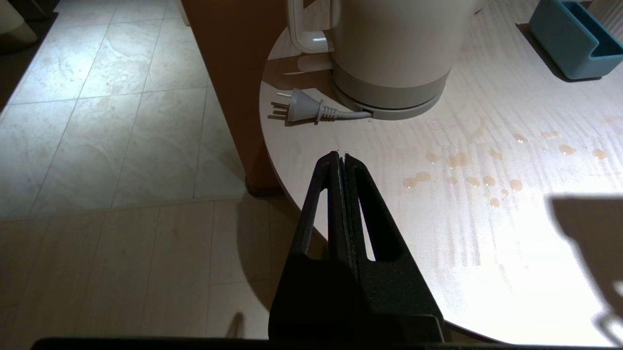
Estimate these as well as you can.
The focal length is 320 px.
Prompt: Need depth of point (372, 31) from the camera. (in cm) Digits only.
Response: 29.0

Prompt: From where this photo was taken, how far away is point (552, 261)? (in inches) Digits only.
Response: 11.1

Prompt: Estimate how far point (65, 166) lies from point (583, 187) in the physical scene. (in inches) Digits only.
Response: 61.9

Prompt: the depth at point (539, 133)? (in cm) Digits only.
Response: 35.8

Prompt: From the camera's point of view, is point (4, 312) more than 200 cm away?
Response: No.

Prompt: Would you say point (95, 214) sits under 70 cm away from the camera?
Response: No.

